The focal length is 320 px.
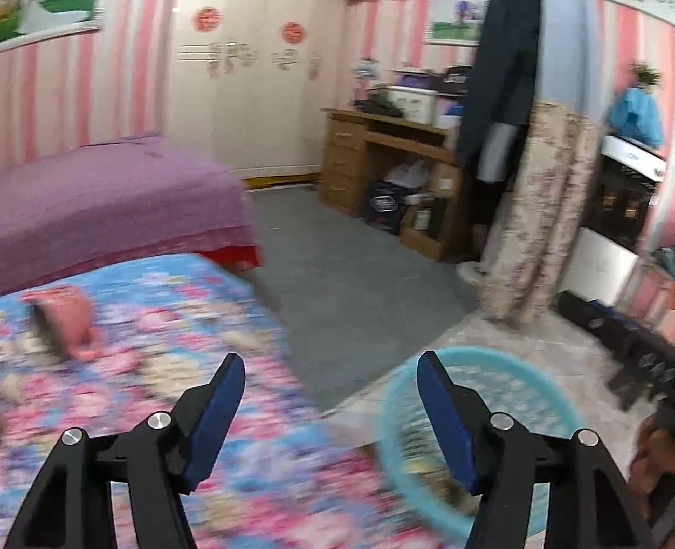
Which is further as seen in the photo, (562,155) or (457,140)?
(457,140)

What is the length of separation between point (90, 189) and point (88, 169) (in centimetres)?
40.6

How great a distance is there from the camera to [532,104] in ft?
3.252

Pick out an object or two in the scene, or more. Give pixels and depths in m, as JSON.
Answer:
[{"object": "floral cloth", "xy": [252, 493], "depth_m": 0.192}, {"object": "pink cup", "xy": [65, 319], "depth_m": 0.242}]

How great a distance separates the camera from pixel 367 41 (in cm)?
224.1

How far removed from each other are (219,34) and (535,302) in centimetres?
256.4

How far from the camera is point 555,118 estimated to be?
2.762 ft

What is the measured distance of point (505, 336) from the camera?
1217 millimetres

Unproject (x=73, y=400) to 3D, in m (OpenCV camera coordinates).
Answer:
(-0.256, 0.122, 0.214)

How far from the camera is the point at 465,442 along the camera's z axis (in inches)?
2.75

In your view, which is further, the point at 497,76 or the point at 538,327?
the point at 538,327

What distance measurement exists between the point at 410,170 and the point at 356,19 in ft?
5.567

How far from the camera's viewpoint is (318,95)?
2524 millimetres

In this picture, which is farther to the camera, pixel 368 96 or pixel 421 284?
pixel 368 96

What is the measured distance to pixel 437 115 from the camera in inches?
71.56

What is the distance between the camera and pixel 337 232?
1937 mm

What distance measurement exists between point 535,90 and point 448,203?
792 mm

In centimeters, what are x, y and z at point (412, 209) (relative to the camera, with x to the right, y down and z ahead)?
(45.5, -39.5, 187.7)
